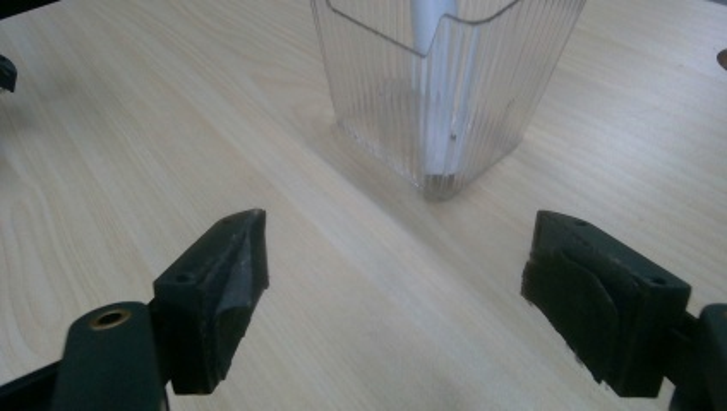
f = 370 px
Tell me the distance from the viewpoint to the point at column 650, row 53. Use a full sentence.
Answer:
The point at column 650, row 53 appears at a camera distance of 28.9 centimetres.
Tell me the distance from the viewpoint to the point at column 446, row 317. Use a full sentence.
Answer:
The point at column 446, row 317 appears at a camera distance of 17.2 centimetres.
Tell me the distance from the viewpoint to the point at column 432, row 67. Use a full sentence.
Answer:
The point at column 432, row 67 appears at a camera distance of 14.8 centimetres.
